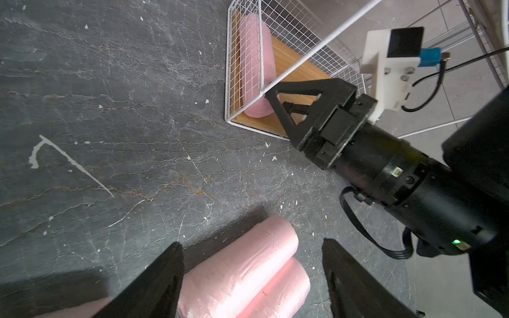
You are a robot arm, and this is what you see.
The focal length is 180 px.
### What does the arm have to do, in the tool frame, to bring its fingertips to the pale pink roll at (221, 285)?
left: 1.1 inches, down: 3.2 inches and forward: 1.1 inches

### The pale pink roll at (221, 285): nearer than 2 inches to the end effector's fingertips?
no

